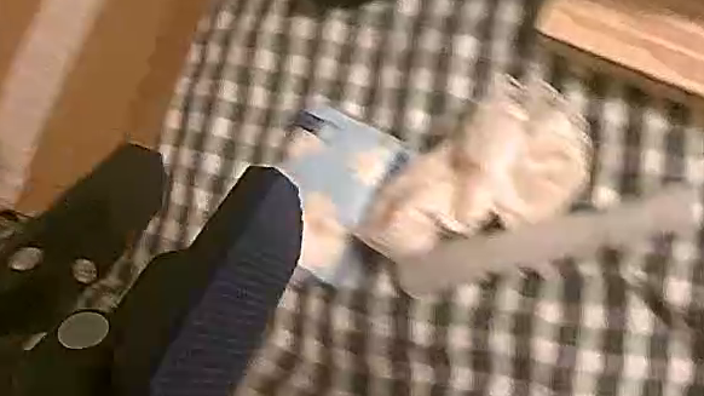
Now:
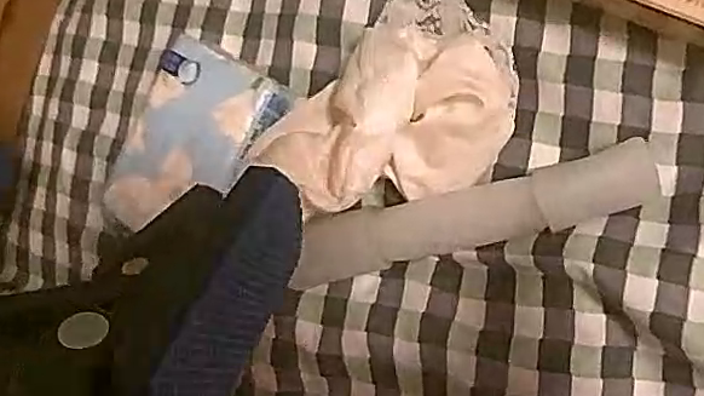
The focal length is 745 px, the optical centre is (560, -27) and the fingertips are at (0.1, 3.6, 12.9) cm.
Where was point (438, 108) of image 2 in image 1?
[534, 161]
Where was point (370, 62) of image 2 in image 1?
[487, 127]
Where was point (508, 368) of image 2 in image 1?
[576, 351]
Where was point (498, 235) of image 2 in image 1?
[572, 253]
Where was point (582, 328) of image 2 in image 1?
[632, 320]
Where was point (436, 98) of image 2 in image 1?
[533, 154]
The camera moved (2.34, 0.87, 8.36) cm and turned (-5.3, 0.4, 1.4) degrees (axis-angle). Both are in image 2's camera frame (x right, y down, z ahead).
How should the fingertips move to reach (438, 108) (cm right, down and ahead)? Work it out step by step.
Match in image 1: (534, 161)
Lens distortion: small
Corrected for the turn = (534, 161) rotated by (5.3, -0.4, -1.4) degrees = (533, 90)
Parallax in x = 533 - 438 = 95 px
Pixels from centre = 533 - 560 = -27 px
Depth = (focal length * move right - pixels from centre * move ahead) / parallax = (745 * 2.34 - (-27) * 8.36) / 95 = (1743.3 - (-225.72)) / 95 = 1969.02 / 95 = 20.7 cm
Right of the camera = (x - centre x) * depth / focal length = (438 - 560) * 20.7 / 745 = -3.4 cm
Down from the camera = (y - centre y) * depth / focal length = (108 - (-27)) * 20.7 / 745 = 3.8 cm
From the fingertips = (right, down, depth) - fingertips = (-3.4, 3.8, 20.7) - (0.1, 3.6, 12.9) = (-3.5, 0.2, 7.8) cm
Between the fingers? no
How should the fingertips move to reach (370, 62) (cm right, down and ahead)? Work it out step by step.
Match in image 1: (487, 127)
Lens distortion: small
Corrected for the turn = (487, 127) rotated by (5.3, -0.4, -1.4) degrees = (486, 58)
Parallax in x = 486 - 370 = 116 px
Pixels from centre = 486 - 560 = -74 px
Depth = (focal length * move right - pixels from centre * move ahead) / parallax = (745 * 2.34 - (-74) * 8.36) / 116 = (1743.3 - (-618.64)) / 116 = 2361.94 / 116 = 20.4 cm
Right of the camera = (x - centre x) * depth / focal length = (370 - 560) * 20.4 / 745 = -5.2 cm
Down from the camera = (y - centre y) * depth / focal length = (62 - (-27)) * 20.4 / 745 = 2.4 cm
From the fingertips = (right, down, depth) - fingertips = (-5.2, 2.4, 20.4) - (0.1, 3.6, 12.9) = (-5.3, -1.2, 7.5) cm
Between the fingers? no
